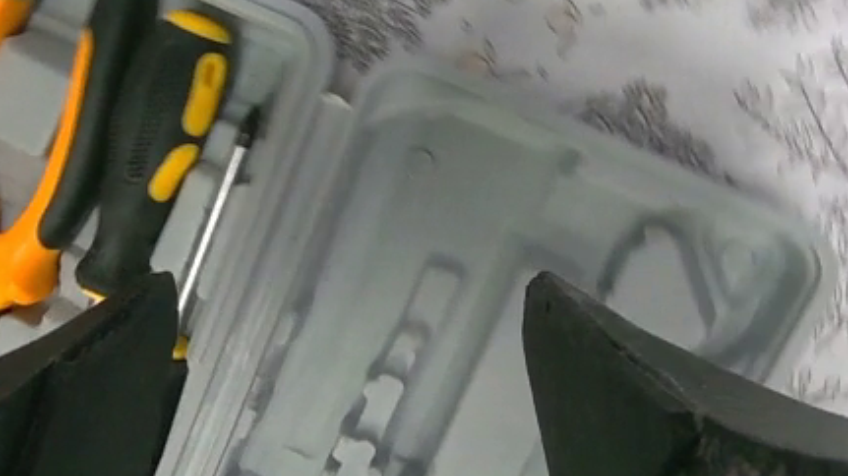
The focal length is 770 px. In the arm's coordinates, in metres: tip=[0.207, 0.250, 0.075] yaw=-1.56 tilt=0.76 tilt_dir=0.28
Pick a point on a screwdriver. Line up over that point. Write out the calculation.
Screwdriver: at (176, 79)
Where the gripper would land: (407, 233)
Gap right in the image ≈ -0.058 m
Gap up in the image ≈ 0.042 m
Image right, in the arm's axes = (cos(yaw), sin(yaw)) = (cos(-1.56), sin(-1.56)) = (0.011, -1.000)
Image up, in the arm's axes = (-sin(yaw), cos(yaw)) = (1.000, 0.011)
Move = gap right × image right + gap up × image up = -0.058 × (0.011, -1.000) + 0.042 × (1.000, 0.011) = (0.041, 0.058) m
Goal = tip + move = (0.207, 0.250) + (0.041, 0.058) = (0.248, 0.308) m
Distance to move = √(0.041² + 0.058²) = 0.071 m
Lined up before moving (within 0.02 m)? 0.071 ≥ 0.02, so no
